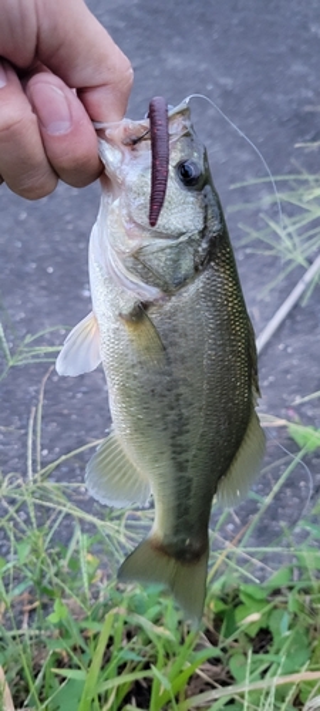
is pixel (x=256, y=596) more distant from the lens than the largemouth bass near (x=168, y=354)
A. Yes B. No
A. Yes
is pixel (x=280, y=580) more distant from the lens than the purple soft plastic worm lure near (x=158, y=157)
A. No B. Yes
B. Yes
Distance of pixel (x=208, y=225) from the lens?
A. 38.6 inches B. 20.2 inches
B. 20.2 inches
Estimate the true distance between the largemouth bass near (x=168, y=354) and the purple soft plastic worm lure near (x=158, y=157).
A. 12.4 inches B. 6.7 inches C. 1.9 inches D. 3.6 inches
D. 3.6 inches
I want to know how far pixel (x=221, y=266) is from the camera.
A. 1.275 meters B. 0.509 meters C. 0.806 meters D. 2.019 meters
B. 0.509 meters
